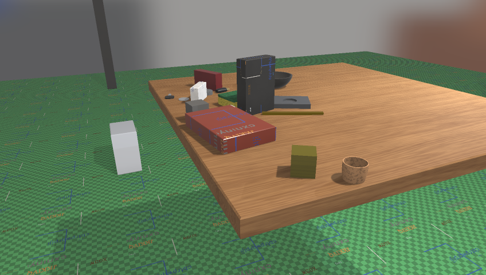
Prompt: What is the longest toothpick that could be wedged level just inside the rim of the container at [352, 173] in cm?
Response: 3 cm

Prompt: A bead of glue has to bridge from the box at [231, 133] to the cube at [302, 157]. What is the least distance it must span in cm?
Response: 8 cm

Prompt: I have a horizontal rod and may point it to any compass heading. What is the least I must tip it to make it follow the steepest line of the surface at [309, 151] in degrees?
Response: 0°

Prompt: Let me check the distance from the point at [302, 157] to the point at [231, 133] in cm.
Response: 14 cm

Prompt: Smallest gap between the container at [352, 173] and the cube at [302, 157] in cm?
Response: 3 cm

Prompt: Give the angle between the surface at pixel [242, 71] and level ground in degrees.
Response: 90°

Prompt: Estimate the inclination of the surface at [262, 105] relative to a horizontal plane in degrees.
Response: 90°

